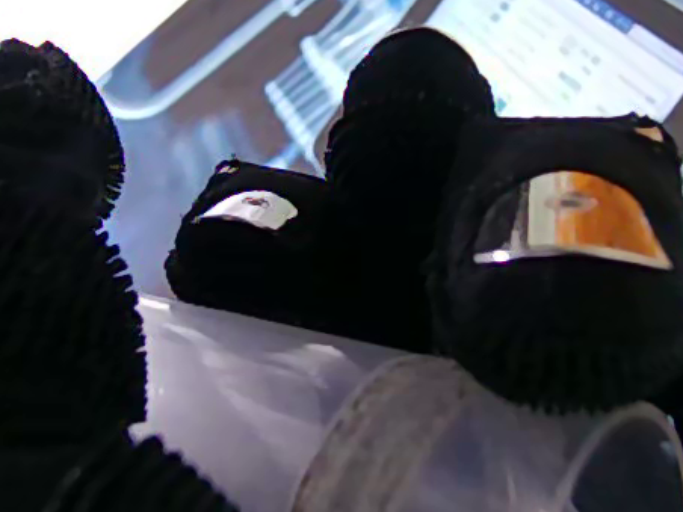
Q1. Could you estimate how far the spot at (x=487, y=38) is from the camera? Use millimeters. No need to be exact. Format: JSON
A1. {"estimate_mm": 869}

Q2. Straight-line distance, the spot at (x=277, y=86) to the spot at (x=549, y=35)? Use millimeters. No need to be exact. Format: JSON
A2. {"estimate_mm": 343}

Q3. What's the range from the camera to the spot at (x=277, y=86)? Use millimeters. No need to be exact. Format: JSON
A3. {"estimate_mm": 1009}

